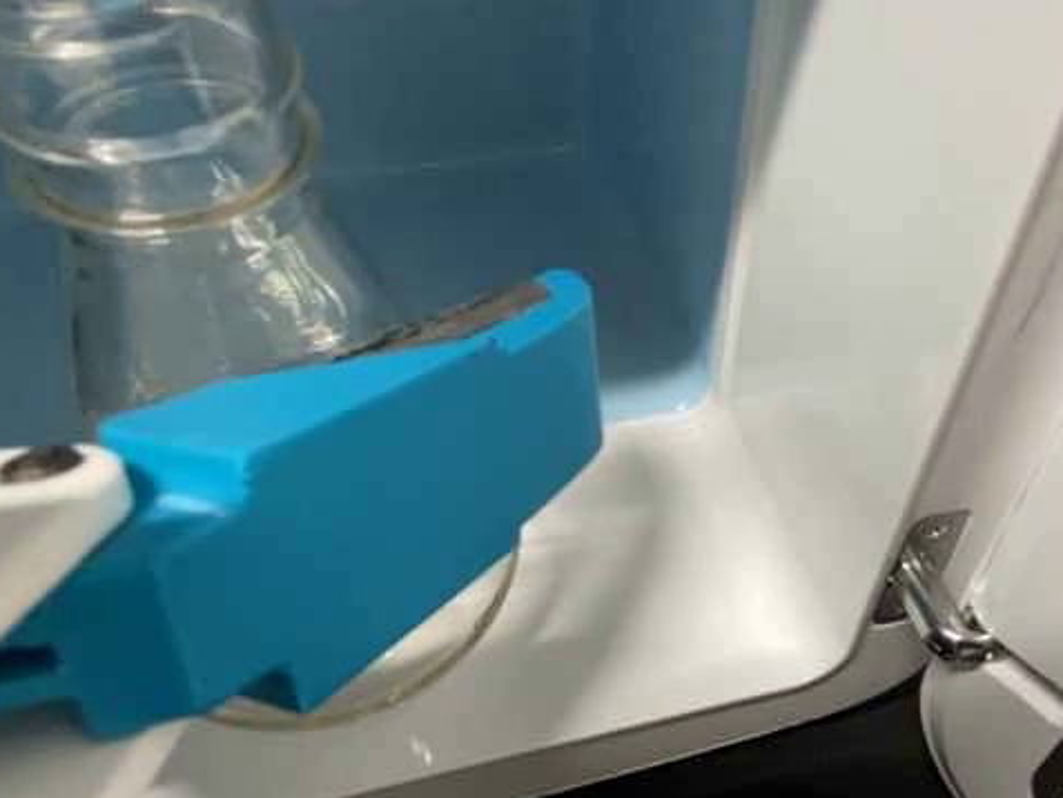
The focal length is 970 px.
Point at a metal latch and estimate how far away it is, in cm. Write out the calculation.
Pixel: (917, 594)
Endpoints: (911, 530), (945, 660)
Size in pixels = sqrt((945 - 911)^2 + (660 - 530)^2) = 134 px
Actual size ≈ 2.3 cm
Distance = focal length * actual size / size in pixels = 970 * 2.3 / 134 = 16.6 cm
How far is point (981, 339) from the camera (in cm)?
14.1
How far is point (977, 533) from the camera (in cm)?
16.3
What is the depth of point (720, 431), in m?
0.226
